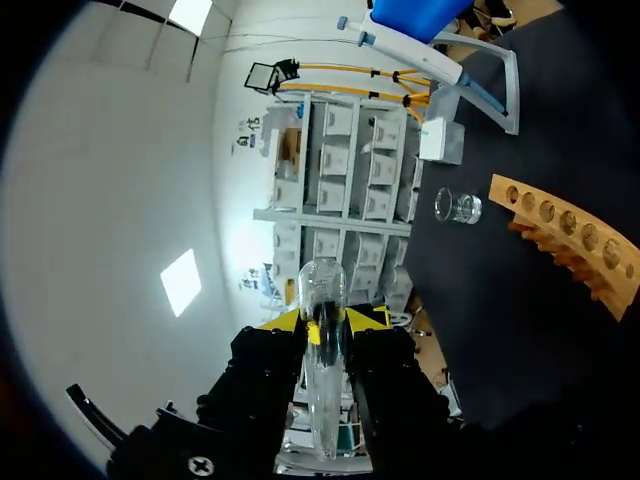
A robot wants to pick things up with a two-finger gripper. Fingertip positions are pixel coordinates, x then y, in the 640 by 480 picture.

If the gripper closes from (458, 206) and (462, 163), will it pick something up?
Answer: No

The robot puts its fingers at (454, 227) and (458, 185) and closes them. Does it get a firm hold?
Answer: Yes

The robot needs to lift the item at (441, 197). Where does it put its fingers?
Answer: [[451, 227], [457, 185]]

